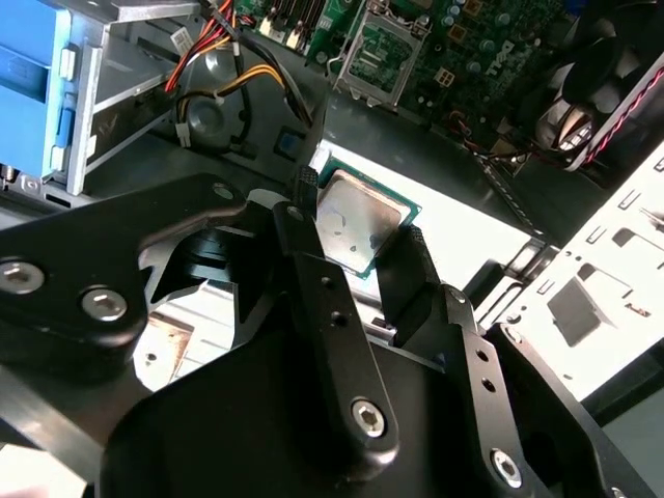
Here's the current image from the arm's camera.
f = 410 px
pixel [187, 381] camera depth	63 mm.
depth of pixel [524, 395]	106 mm.
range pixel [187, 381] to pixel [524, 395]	86 mm.
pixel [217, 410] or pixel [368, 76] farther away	Pixel [368, 76].
